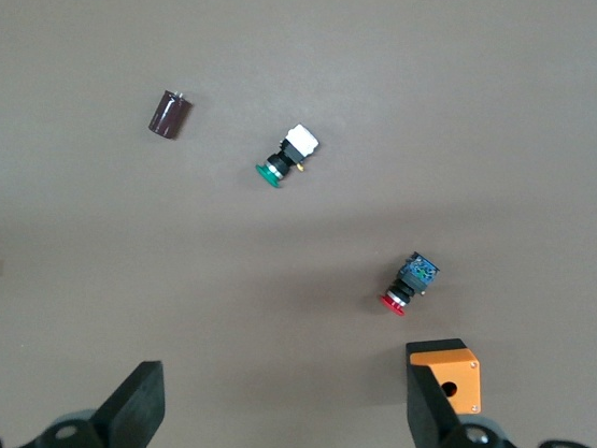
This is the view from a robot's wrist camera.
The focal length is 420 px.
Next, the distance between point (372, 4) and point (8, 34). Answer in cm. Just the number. 44.3
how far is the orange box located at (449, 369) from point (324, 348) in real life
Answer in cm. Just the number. 16.3
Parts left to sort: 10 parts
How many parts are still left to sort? 10 parts
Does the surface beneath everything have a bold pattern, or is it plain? Plain, with soft shadows
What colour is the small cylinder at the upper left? Dark brown
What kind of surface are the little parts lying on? A plain greyish-beige surface
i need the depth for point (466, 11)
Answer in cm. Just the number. 48.3
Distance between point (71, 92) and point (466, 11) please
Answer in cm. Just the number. 49.2
